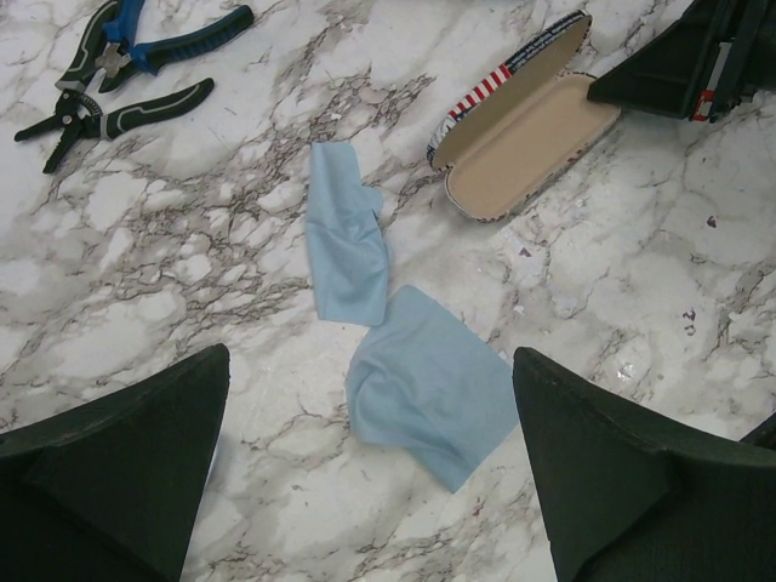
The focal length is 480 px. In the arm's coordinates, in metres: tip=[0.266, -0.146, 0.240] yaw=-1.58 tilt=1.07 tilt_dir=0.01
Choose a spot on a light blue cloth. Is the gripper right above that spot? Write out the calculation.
Light blue cloth: pixel (429, 388)
Where the gripper would land: (393, 377)
Offset right in the picture ≈ 0.027 m
Offset up in the picture ≈ -0.009 m
Picture right, in the arm's axes = (cos(yaw), sin(yaw)) = (cos(-1.58), sin(-1.58)) = (-0.009, -1.000)
Picture up, in the arm's axes = (-sin(yaw), cos(yaw)) = (1.000, -0.009)
Move = offset right * picture right + offset up * picture up = 0.027 * (-0.009, -1.000) + (-0.009) * (1.000, -0.009) = (-0.009, -0.027) m
Goal = tip + move = (0.266, -0.146) + (-0.009, -0.027) = (0.257, -0.173) m
Length of the move = sqrt((-0.009)^2 + (-0.027)^2) = 0.028 m
Lined up (within 0.02 m)? 0.028 >= 0.02, so no
